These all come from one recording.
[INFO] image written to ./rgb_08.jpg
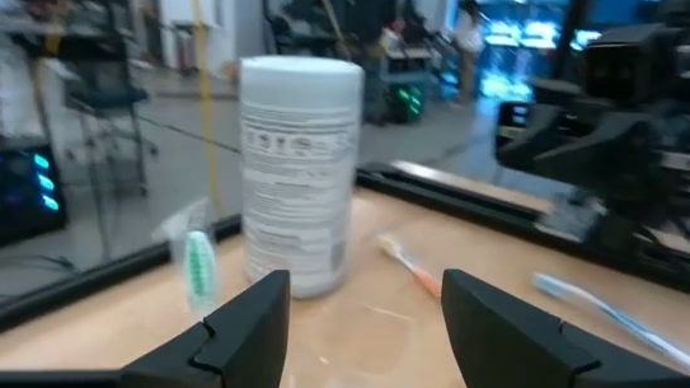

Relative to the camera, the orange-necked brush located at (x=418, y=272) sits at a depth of 0.4 m.
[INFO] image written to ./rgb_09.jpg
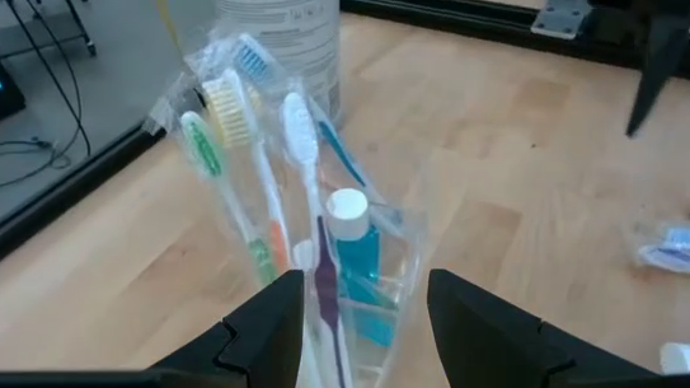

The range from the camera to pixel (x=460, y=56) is 0.5 m.
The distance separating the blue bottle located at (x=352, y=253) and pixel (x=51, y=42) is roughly 2.9 m.
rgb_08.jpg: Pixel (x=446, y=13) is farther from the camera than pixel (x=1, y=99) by 3.0 m.
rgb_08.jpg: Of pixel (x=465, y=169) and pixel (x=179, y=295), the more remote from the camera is pixel (x=465, y=169).
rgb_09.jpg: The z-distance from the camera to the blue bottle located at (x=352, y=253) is 0.2 m.
